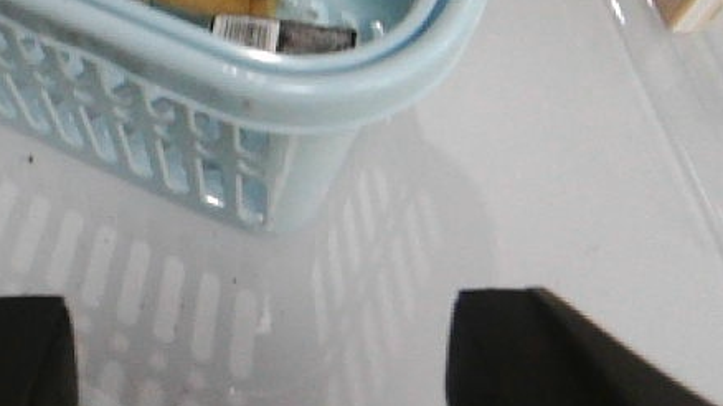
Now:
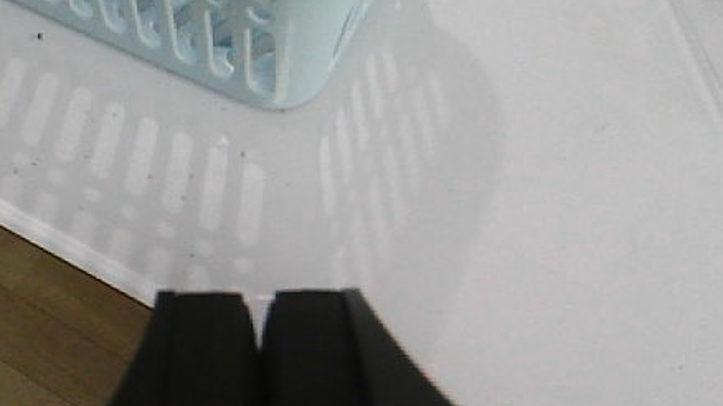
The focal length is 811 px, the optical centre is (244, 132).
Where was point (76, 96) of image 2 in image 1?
[68, 221]
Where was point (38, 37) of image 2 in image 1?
[29, 159]
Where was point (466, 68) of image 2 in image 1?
[456, 187]
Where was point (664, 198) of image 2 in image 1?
[654, 326]
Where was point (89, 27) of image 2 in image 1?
[81, 153]
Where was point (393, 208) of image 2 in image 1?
[385, 339]
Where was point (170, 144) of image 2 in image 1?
[162, 272]
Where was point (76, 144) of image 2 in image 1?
[68, 273]
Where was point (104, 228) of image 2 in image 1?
[96, 364]
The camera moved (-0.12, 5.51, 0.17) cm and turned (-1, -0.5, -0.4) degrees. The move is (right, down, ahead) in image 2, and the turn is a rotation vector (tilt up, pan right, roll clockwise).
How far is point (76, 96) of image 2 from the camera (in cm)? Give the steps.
Match in image 1: (68, 221)
Lens distortion: small
Corrected for the turn = (68, 221) rotated by (1, 0.5, 0.4) degrees = (75, 205)
Parallax in y = 205 − 96 = 109 px
Pixels from centre = 205 − 132 = 73 px
Depth = (focal length × move down − pixels from centre × move ahead) ÷ parallax = (811 × 5.51 − 73 × 0.17) ÷ 109 = (4468.61 − 12.41) ÷ 109 = 4456.2 ÷ 109 = 40.9 cm
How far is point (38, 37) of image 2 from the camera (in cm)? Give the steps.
Match in image 1: (29, 159)
Lens distortion: small
Corrected for the turn = (29, 159) rotated by (1, 0.5, 0.4) degrees = (37, 143)
Parallax in y = 143 − 37 = 106 px
Pixels from centre = 143 − 132 = 11 px
Depth = (focal length × move down − pixels from centre × move ahead) ÷ parallax = (811 × 5.51 − 11 × 0.17) ÷ 106 = (4468.61 − 1.87) ÷ 106 = 4466.74 ÷ 106 = 42.1 cm
